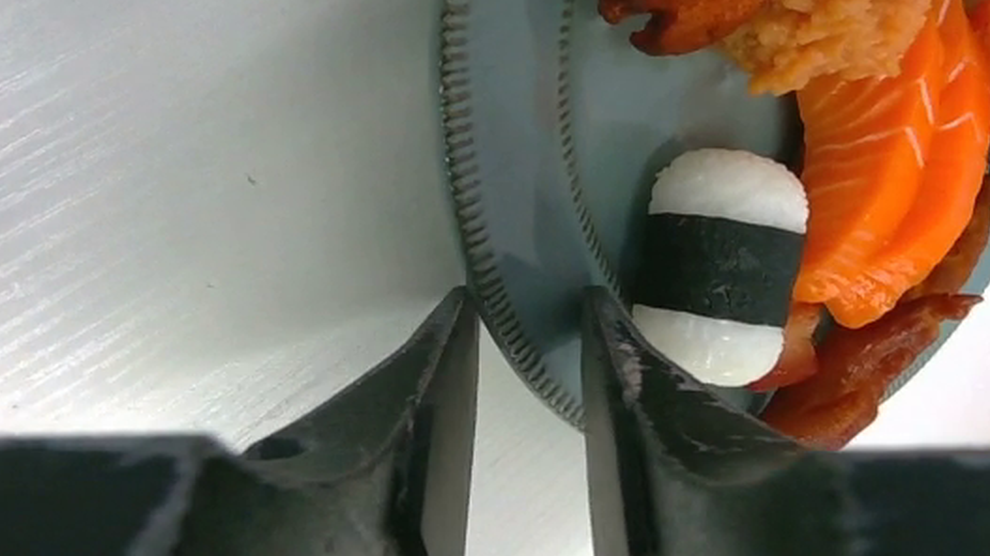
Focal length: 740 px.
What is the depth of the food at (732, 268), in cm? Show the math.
Real size ≈ 3.0 cm
Opposite edges: (643, 252), (793, 280)
Apparent size = √((793 − 643)² + (280 − 252)²) = 153 px
Depth = focal length × real size ÷ apparent size = 740 × 3.0 ÷ 153 = 14.5 cm
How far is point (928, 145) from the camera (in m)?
0.161
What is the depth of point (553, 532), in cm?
18.9
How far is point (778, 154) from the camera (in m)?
0.182
